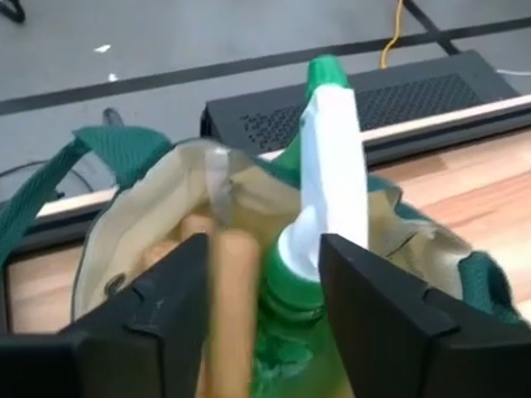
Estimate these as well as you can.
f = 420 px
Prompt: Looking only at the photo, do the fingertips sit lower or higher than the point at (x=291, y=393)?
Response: higher

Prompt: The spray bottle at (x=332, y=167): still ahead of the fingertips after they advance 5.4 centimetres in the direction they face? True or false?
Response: false

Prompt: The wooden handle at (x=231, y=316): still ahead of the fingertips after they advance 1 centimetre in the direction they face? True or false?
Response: true

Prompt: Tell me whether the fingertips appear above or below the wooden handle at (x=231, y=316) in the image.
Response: above

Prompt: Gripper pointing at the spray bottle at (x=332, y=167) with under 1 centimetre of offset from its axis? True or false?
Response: false

